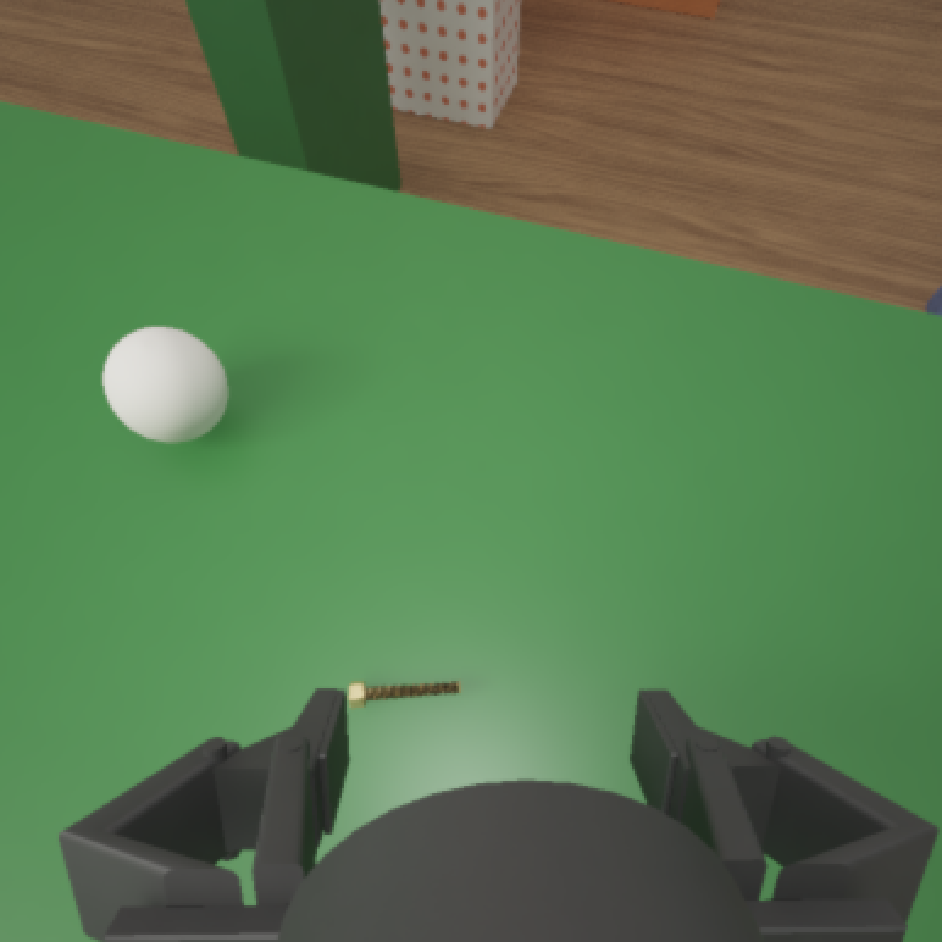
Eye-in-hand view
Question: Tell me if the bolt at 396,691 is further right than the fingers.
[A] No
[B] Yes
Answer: [A]

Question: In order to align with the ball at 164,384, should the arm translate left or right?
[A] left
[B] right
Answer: [A]

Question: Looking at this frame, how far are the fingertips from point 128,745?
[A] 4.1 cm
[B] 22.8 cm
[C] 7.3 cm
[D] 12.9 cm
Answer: [D]

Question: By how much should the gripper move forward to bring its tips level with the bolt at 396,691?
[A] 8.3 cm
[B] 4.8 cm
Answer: [B]

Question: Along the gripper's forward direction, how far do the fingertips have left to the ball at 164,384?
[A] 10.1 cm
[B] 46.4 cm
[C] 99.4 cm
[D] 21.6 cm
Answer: [A]

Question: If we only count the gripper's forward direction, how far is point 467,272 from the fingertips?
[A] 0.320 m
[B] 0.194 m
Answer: [B]

